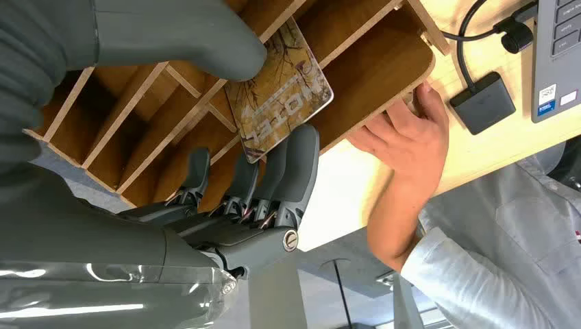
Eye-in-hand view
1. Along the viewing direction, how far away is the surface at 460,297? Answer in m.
0.382 m.
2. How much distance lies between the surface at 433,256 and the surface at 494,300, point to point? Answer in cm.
9.2 cm.
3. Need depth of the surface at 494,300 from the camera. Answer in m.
0.374 m.
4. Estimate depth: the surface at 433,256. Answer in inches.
15.2 in.
